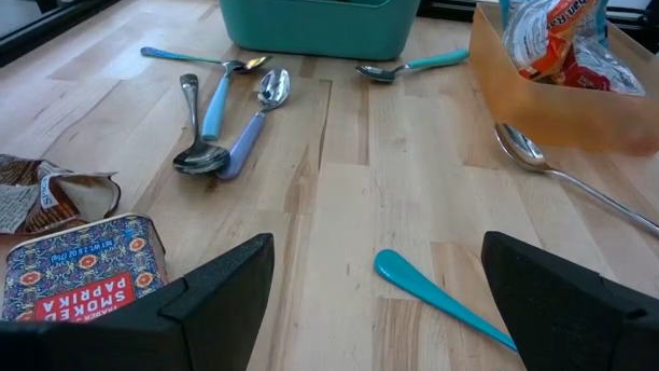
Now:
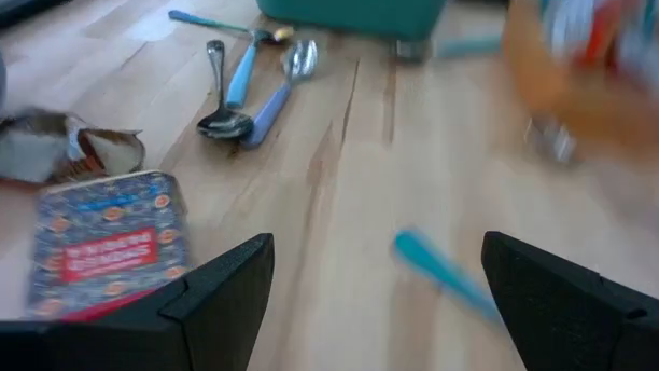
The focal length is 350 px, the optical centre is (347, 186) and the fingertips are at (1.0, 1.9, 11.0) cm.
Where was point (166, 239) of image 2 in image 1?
[142, 284]
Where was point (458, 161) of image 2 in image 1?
[433, 175]
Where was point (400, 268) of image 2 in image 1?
[381, 286]
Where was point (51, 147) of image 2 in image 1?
[21, 195]
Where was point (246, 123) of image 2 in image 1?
[222, 156]
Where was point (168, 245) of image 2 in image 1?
[145, 288]
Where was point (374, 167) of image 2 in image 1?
[351, 188]
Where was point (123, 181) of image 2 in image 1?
[97, 228]
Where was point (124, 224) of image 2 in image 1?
[99, 272]
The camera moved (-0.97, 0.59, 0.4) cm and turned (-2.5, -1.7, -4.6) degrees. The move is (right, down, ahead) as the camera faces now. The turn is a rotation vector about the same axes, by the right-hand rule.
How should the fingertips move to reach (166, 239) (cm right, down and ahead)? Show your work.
Match in image 1: (142, 284)
Lens distortion: small
Corrected for the turn = (142, 284) rotated by (2.5, 1.7, 4.6) degrees = (151, 250)
Disparity in x = 151 - 166 = -15 px
Pixels from centre = 151 - 347 = -196 px
Depth = (focal length * move right - pixels from centre * move ahead) / disparity = (350 * (-0.97) - (-196) * 0.4) / (-15) = (-339.5 - (-78.4)) / (-15) = -261.1 / (-15) = 17.4 cm
Right of the camera ≈ -9.1 cm
Down from the camera ≈ 2.7 cm
Offset = (right, down, depth) - fingertips = (-9.1, 2.7, 17.4) - (1.0, 1.9, 11.0) = (-10.1, 0.8, 6.4) cm
If I closed now, would that point be between the fingertips? no
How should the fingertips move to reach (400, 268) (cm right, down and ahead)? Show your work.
Match in image 1: (381, 286)
Lens distortion: small
Corrected for the turn = (381, 286) rotated by (2.5, 1.7, 4.6) degrees = (384, 273)
Disparity in x = 384 - 400 = -16 px
Pixels from centre = 384 - 347 = 37 px
Depth = (focal length * move right - pixels from centre * move ahead) / disparity = (350 * (-0.97) - 37 * 0.4) / (-16) = (-339.5 - 14.8) / (-16) = -354.3 / (-16) = 22.1 cm
Right of the camera = (x - centre x) * depth / focal length = (400 - 347) * 22.1 / 350 = 3.3 cm
Down from the camera = (y - centre y) * depth / focal length = (268 - 186) * 22.1 / 350 = 5.2 cm
Offset = (right, down, depth) - fingertips = (3.3, 5.2, 22.1) - (1.0, 1.9, 11.0) = (2.3, 3.3, 11.1) cm
If I closed now, would that point be between the fingertips? no
